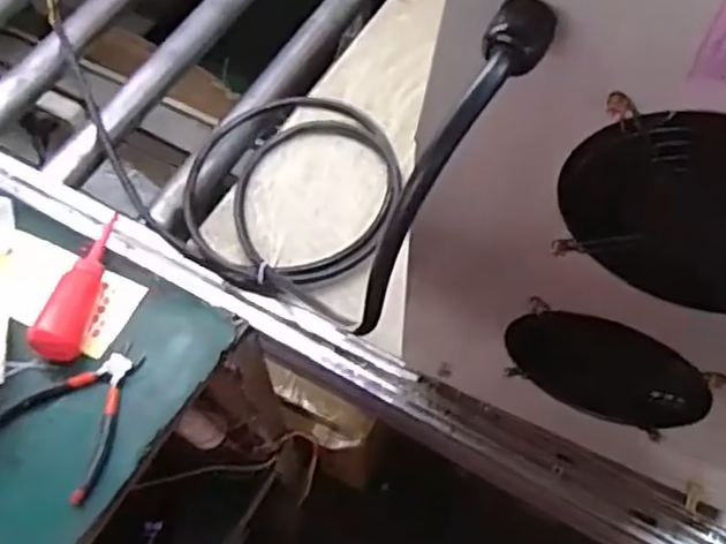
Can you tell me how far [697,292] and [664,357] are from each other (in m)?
0.107

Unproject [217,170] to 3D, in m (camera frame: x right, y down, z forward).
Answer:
(-0.179, -0.125, 0.892)

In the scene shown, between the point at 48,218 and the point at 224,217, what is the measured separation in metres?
0.196

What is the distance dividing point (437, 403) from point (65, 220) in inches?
18.49

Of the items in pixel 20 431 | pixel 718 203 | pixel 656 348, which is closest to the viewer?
pixel 718 203

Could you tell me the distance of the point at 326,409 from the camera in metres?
1.170

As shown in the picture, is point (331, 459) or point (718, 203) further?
point (331, 459)

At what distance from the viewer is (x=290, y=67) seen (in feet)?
3.187

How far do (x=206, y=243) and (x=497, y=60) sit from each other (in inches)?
21.60

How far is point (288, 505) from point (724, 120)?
45.84 inches

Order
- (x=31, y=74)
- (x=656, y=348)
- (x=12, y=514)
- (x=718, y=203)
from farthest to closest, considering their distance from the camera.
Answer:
(x=31, y=74)
(x=12, y=514)
(x=656, y=348)
(x=718, y=203)

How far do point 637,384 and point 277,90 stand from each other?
0.623 m

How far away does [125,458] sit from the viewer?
2.191 ft

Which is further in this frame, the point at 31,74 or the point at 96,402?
the point at 31,74

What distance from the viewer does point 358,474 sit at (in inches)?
52.21

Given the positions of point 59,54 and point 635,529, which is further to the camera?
point 59,54

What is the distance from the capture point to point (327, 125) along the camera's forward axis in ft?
2.898

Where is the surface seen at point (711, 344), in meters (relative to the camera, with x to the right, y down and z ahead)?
(0.223, 0.046, 0.466)

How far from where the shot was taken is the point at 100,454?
0.671 meters

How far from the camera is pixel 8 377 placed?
702 millimetres

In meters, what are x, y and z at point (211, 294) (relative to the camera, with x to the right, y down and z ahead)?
(-0.158, 0.023, 0.758)

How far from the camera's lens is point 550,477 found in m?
0.702

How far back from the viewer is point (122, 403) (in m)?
0.698
